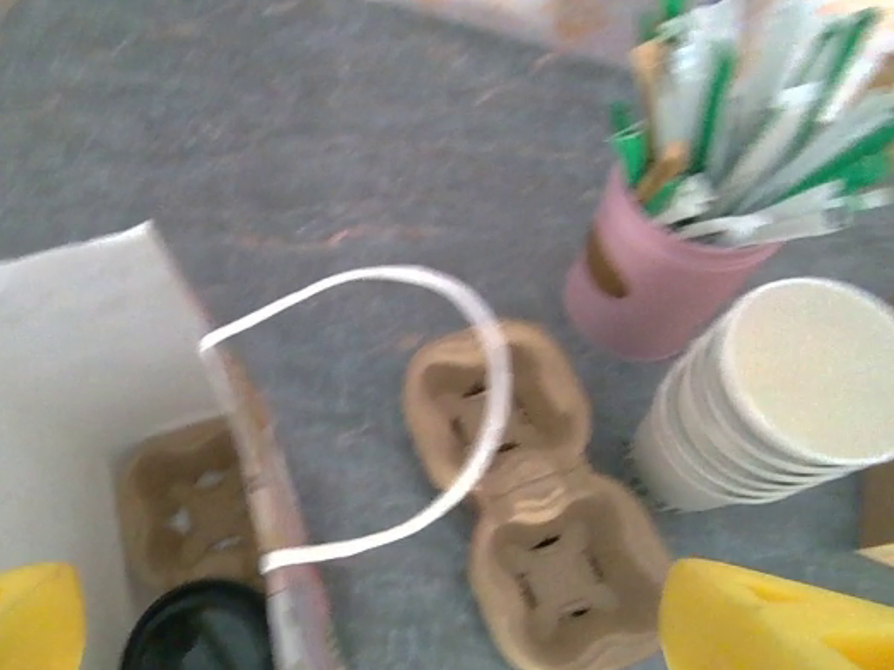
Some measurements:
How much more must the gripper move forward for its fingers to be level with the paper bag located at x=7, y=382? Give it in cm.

20.9 cm

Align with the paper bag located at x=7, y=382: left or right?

left

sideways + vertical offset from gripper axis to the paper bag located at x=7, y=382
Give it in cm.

left 17.4 cm / down 8.4 cm

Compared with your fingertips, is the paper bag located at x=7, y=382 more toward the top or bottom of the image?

top

